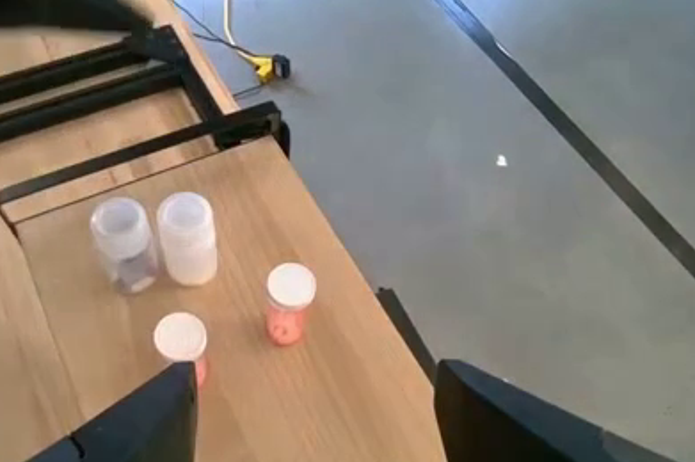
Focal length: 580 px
[request] gripper aperture needed for the white bottle located at (x=185, y=228)? No need to be exact. Don't use digits.
[reply] Three centimetres.
